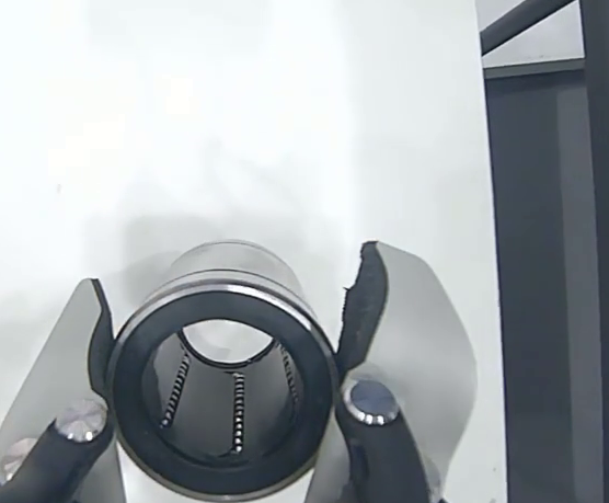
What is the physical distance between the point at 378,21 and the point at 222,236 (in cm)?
10.0

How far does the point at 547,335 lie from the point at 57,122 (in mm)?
851

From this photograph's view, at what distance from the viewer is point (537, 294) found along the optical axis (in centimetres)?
87.9

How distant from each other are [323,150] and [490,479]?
158 mm

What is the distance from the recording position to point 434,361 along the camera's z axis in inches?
3.74

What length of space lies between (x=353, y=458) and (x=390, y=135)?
152 mm

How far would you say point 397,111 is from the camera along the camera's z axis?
21.1cm

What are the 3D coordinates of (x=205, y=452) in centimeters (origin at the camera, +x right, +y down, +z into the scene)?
(-2.2, 4.4, 11.1)

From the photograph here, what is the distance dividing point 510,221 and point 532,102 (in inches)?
7.73

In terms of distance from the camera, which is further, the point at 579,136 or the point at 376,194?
the point at 579,136

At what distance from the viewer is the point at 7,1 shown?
0.583 ft

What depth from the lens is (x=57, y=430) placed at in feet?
0.267

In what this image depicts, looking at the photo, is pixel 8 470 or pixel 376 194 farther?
pixel 376 194

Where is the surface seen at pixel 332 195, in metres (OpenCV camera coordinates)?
(0.009, -0.021, 0.207)

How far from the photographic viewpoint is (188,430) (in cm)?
11.4

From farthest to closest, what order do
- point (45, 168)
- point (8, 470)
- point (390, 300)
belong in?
point (45, 168)
point (390, 300)
point (8, 470)

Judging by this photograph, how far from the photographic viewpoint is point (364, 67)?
207 millimetres

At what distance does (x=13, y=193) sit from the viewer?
0.181 m

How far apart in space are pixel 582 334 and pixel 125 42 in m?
0.875

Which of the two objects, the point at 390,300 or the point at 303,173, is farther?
the point at 303,173

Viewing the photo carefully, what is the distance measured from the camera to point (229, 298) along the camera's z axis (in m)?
0.102

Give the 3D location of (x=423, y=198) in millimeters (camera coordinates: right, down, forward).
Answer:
(45, -20, 215)

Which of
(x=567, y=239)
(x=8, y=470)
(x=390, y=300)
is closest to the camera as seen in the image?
(x=8, y=470)
